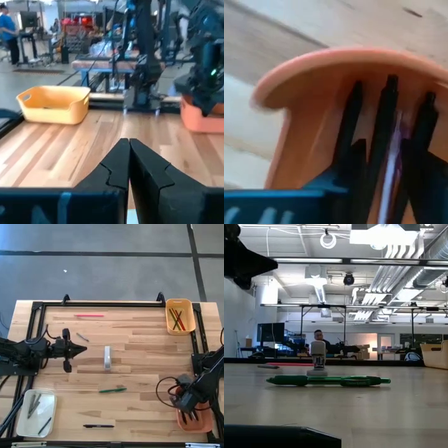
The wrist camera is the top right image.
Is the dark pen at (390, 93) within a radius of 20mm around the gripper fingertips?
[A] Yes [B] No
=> [B] No
